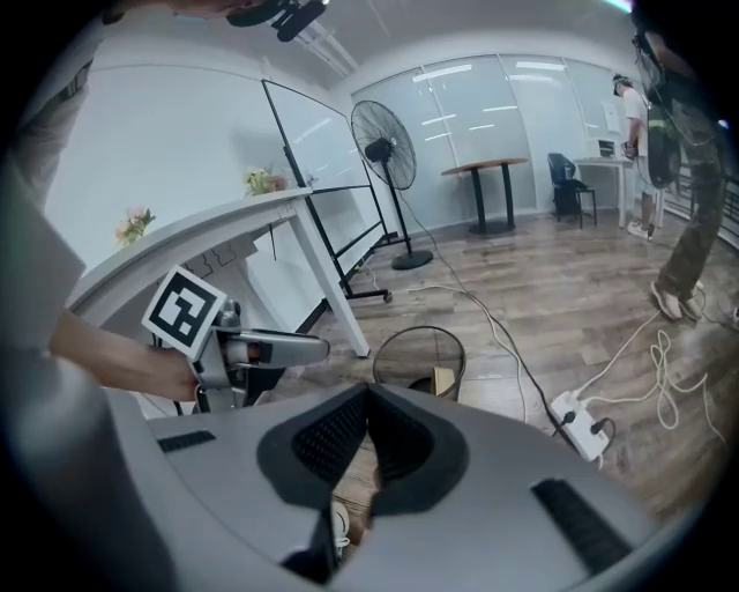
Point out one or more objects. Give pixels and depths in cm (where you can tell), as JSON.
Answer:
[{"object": "bin", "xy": [405, 345], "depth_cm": 54.2}, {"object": "container", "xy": [445, 382]}]

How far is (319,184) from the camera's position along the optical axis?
1.030 metres

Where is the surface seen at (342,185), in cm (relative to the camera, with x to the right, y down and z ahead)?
(-25.5, -92.8, 129.1)

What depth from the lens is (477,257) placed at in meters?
1.301

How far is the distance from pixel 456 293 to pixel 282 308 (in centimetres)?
111.3

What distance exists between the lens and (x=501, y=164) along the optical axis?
131.5cm

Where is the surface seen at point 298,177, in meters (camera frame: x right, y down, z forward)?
(-0.440, -0.706, 0.862)

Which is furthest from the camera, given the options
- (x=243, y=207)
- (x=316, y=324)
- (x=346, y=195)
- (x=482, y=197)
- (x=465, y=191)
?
(x=465, y=191)

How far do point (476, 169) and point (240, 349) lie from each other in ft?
7.310

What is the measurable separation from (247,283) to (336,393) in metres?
1.036

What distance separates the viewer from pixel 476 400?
48.8cm

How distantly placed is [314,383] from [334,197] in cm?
174.5

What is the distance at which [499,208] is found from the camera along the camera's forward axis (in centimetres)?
206.9

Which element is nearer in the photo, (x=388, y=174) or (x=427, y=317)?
(x=427, y=317)

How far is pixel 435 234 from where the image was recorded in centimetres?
226.0

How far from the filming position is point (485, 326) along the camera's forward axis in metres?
0.726

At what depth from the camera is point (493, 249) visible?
1.339m

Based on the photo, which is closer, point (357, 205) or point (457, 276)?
point (457, 276)
